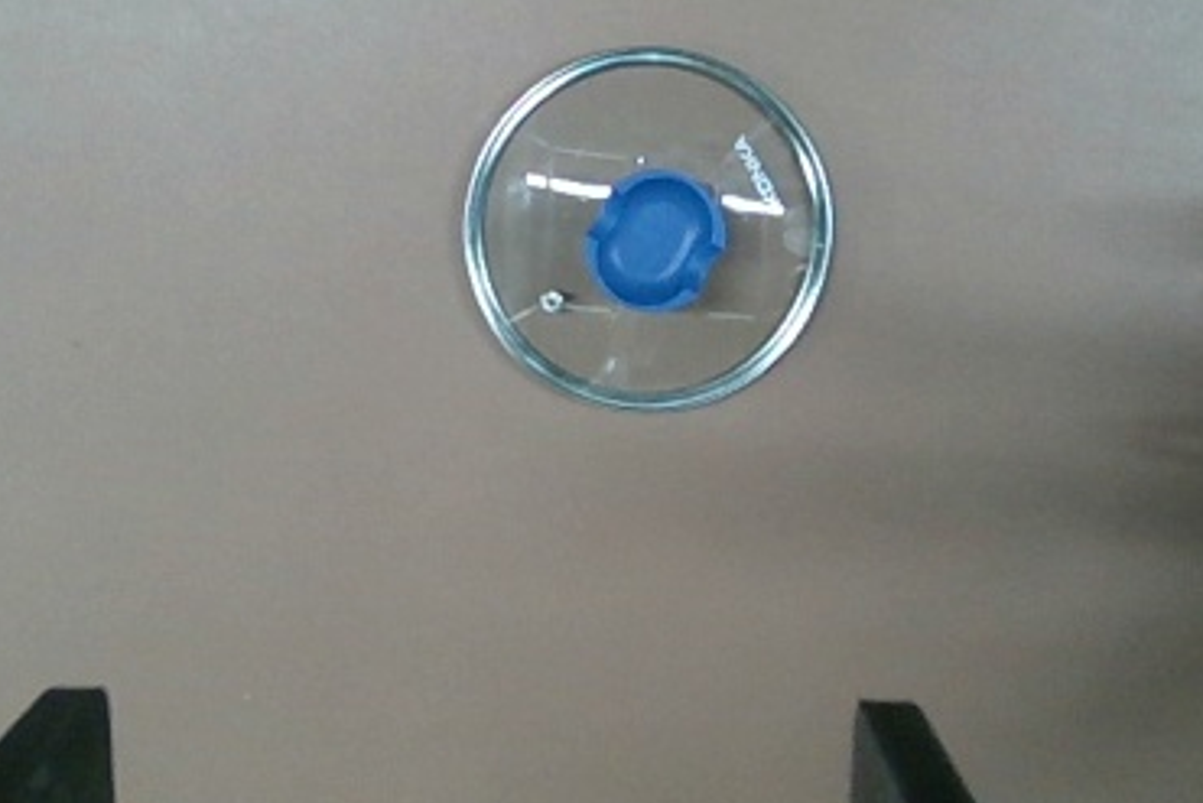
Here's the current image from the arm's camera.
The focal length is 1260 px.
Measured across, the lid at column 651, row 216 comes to 6.8 inches.
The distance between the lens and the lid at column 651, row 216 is 21.4 inches.
